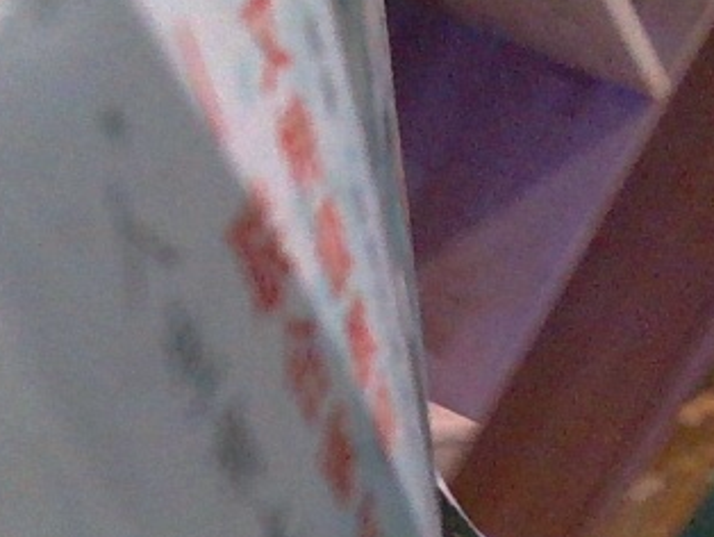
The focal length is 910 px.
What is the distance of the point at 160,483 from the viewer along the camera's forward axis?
55 mm

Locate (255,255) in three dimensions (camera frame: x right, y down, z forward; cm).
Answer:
(-0.7, -0.1, 6.0)

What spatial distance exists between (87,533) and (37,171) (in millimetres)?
21

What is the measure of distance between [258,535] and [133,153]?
0.026 m

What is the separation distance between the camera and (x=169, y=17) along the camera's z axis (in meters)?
0.056

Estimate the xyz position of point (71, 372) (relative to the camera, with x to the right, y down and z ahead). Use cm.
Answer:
(-1.7, 0.6, 5.3)

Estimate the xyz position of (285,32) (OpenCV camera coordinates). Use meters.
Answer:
(-0.005, -0.016, 0.063)

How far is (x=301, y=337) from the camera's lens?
0.063 meters

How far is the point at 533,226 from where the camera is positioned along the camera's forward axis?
0.732 m

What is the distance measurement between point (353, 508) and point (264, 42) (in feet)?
0.110

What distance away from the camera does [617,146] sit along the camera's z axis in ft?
2.318

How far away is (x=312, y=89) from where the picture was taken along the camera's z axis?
65 mm

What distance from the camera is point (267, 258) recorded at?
0.061 metres

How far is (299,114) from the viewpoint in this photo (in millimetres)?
64

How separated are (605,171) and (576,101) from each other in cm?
5.9

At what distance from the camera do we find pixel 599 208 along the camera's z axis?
0.716m
